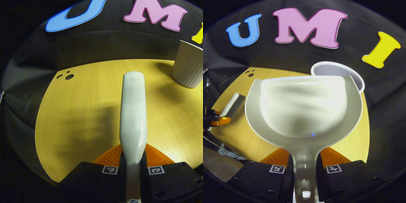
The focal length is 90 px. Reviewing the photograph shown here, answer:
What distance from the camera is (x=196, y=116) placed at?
7.48 inches

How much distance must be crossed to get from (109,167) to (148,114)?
0.763ft

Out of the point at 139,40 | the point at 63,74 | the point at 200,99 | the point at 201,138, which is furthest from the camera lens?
the point at 63,74

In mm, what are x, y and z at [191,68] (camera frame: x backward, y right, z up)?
(-207, 351, 171)

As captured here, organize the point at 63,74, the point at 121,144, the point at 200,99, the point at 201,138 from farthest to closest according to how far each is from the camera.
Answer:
1. the point at 63,74
2. the point at 200,99
3. the point at 201,138
4. the point at 121,144

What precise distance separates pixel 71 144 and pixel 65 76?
0.398 meters

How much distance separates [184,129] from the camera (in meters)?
0.180

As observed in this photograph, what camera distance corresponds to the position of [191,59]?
18.2 centimetres

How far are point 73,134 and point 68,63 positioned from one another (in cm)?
45.7

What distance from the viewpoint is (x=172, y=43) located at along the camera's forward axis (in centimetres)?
31.8

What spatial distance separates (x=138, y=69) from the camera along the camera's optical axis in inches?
16.32

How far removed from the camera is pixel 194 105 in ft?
0.723

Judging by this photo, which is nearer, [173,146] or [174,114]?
[173,146]

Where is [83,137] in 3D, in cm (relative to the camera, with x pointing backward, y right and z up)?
(-24.6, -6.2, -11.7)

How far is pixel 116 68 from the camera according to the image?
44.4 cm

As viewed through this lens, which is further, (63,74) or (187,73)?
(63,74)

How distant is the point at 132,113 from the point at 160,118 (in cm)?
19.0

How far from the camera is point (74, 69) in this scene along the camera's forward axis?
0.511m

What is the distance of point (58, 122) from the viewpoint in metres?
0.296

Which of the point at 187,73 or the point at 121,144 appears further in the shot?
the point at 187,73

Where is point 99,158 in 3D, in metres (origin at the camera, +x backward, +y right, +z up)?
(-0.094, -0.010, -0.080)

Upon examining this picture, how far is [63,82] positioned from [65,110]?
0.201 m

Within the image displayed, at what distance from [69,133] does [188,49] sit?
22.05 inches
